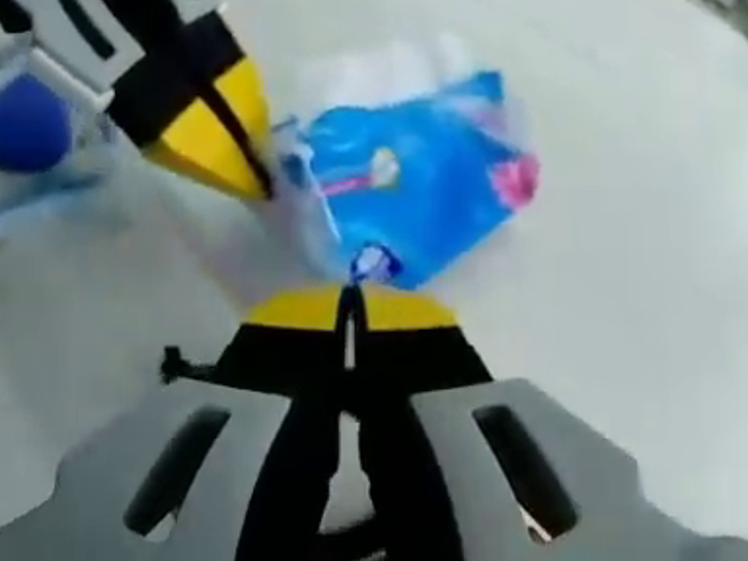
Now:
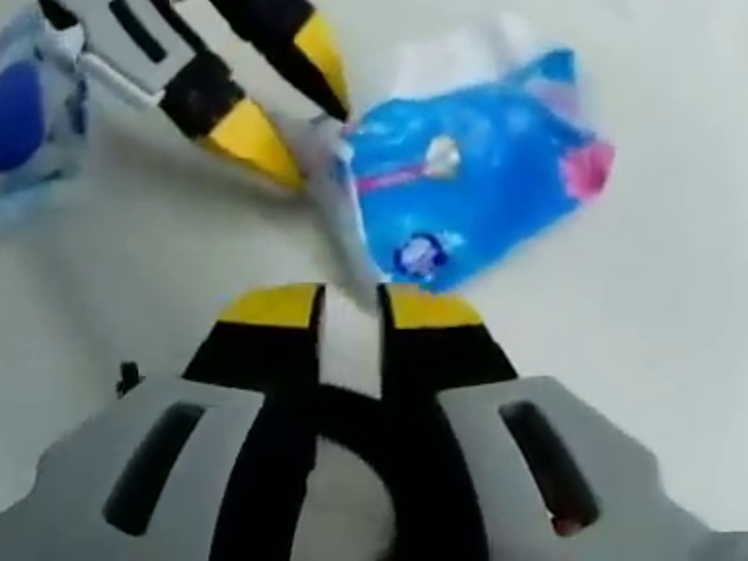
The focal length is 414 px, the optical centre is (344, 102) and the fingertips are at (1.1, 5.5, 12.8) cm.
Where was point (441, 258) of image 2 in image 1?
[395, 266]
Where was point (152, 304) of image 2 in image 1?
[171, 307]
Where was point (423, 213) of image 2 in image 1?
[371, 221]
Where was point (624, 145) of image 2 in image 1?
[550, 162]
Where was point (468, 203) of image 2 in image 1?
[409, 212]
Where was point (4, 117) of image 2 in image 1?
[30, 120]
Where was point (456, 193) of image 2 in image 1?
[398, 202]
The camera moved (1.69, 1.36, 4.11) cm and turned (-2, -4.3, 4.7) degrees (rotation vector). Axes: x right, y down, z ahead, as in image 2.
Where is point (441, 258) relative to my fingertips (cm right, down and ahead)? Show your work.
Same point in image 1: (395, 266)
Lens distortion: too large to triangulate
Depth ~ 14.1 cm
Right of the camera ~ 3.5 cm
Down from the camera ~ 5.7 cm
From the fingertips = (right, down, depth) - fingertips = (3.5, 5.7, 14.1) - (1.1, 5.5, 12.8) = (2.4, 0.2, 1.3) cm
Would the fingertips close on that exact spot? maybe
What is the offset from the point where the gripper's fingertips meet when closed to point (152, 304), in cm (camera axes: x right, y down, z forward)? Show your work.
Same point in image 1: (171, 307)
Lens distortion: too large to triangulate
Depth ~ 13.6 cm
Right of the camera ~ -7.6 cm
Down from the camera ~ 8.0 cm
From the fingertips = (right, down, depth) - fingertips = (-7.6, 8.0, 13.6) - (1.1, 5.5, 12.8) = (-8.7, 2.5, 0.8) cm
Would the fingertips close on that exact spot? no
